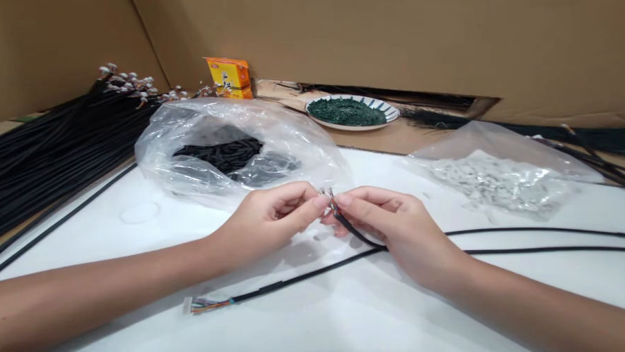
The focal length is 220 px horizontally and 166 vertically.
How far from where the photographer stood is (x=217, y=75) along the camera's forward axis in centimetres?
42.5

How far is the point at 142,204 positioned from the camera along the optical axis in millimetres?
252

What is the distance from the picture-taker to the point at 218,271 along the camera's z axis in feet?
0.554

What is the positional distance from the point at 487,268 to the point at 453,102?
0.493m

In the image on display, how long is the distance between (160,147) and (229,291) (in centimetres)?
20.0

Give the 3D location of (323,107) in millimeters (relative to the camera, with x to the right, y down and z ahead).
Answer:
(22, -193, 455)

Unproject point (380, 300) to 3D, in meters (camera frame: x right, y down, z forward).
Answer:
(0.054, 0.132, 0.191)

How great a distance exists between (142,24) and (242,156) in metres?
0.461

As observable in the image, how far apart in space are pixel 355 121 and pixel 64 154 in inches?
17.77

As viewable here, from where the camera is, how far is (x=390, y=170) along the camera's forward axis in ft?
1.076

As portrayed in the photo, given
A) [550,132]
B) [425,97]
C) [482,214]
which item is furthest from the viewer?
[425,97]

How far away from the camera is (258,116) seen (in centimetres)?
25.1

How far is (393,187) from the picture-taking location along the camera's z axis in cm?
30.6

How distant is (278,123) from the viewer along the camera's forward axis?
0.845 ft

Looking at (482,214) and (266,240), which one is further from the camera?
(482,214)

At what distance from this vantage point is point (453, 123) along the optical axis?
0.437 metres

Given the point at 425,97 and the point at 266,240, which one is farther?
the point at 425,97

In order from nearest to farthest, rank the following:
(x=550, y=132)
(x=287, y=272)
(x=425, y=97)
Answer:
1. (x=287, y=272)
2. (x=550, y=132)
3. (x=425, y=97)

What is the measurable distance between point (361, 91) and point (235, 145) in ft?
1.311

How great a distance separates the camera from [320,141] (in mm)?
283

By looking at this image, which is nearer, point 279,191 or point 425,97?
point 279,191

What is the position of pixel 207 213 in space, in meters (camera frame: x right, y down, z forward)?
(-0.120, 0.055, 0.248)

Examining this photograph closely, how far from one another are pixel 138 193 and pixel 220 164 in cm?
10.9
